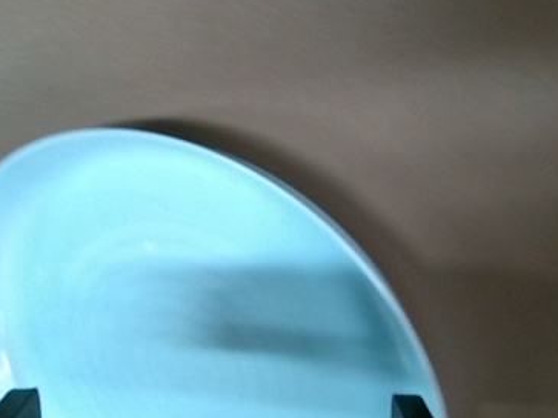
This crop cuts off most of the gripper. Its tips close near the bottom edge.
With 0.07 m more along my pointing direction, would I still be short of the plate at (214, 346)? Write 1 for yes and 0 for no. 0
